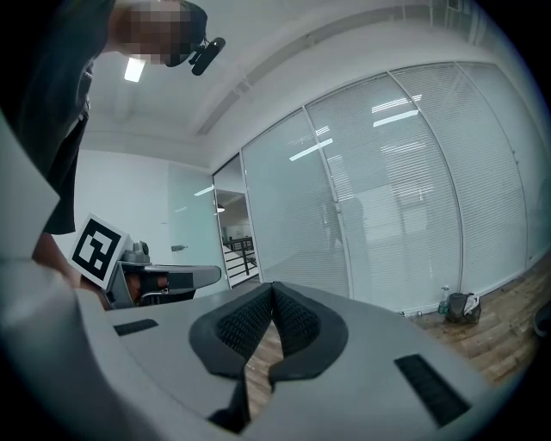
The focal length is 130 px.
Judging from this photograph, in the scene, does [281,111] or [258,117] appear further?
[258,117]

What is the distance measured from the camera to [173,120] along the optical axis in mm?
1931

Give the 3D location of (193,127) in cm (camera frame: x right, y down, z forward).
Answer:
(-184.3, -205.0, 229.7)

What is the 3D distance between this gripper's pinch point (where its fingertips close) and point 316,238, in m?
1.309

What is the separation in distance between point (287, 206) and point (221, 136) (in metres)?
2.199

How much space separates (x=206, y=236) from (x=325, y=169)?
220.2 centimetres

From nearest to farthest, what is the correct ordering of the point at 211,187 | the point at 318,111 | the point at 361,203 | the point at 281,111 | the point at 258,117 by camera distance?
the point at 361,203, the point at 318,111, the point at 281,111, the point at 258,117, the point at 211,187

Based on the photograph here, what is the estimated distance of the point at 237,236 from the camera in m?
2.468

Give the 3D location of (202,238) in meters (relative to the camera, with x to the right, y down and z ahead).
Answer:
(-1.305, 0.367, 2.162)

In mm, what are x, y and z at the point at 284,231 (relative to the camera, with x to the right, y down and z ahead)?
(114, 161, 1554)

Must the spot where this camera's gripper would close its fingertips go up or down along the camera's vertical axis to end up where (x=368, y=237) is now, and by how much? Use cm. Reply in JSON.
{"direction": "down", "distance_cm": 12.5}

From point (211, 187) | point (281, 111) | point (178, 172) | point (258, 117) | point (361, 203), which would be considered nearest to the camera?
point (361, 203)

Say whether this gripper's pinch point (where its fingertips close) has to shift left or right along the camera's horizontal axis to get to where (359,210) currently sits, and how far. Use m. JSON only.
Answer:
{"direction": "right", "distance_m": 0.787}

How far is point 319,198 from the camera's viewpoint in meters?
1.301

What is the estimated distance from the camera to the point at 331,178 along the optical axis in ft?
4.001

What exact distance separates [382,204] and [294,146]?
1146 millimetres

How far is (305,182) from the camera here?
1388mm

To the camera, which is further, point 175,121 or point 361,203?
point 175,121

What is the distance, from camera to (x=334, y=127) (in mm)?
1160

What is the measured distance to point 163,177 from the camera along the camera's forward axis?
5.734ft

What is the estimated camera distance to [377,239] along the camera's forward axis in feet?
3.240

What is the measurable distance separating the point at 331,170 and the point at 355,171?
247 mm

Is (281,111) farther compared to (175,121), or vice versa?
(175,121)

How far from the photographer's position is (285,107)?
149.9 cm

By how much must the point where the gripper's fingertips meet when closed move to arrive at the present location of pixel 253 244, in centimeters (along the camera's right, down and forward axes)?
(-30.7, 33.1, 175.5)

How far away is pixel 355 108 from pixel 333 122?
0.297m

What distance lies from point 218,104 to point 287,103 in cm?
156.6
